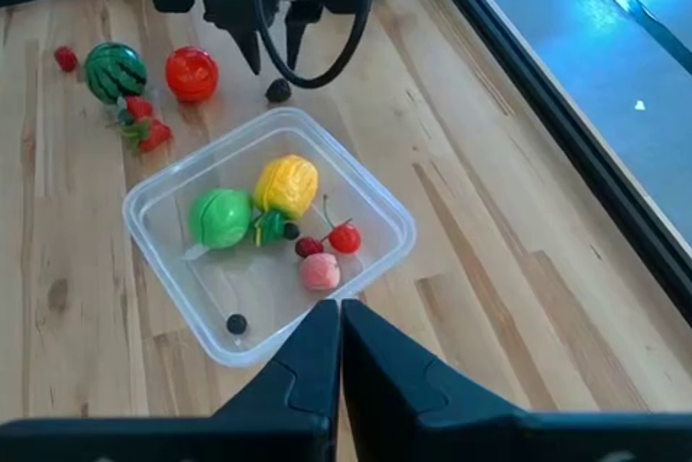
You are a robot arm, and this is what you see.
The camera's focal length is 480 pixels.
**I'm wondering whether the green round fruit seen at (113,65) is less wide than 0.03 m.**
nope

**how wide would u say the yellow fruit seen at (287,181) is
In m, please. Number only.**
0.047

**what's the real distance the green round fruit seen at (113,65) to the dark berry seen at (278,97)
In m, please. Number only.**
0.162

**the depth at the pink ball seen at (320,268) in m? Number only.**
0.374

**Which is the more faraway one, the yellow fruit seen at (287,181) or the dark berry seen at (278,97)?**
dark berry

